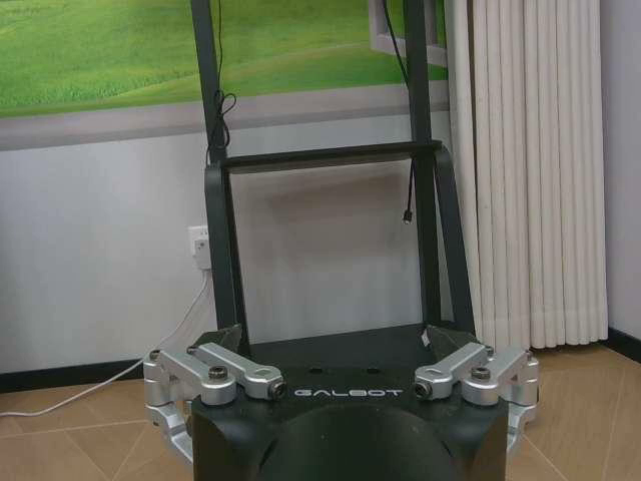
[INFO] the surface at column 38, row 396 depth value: 1.107 m
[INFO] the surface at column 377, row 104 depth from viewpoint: 1.105 m
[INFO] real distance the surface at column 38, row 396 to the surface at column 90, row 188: 0.610 m
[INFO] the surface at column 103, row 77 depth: 1.052 m
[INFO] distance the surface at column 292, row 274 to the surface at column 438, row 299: 0.415 m
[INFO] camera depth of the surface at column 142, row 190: 1.100 m
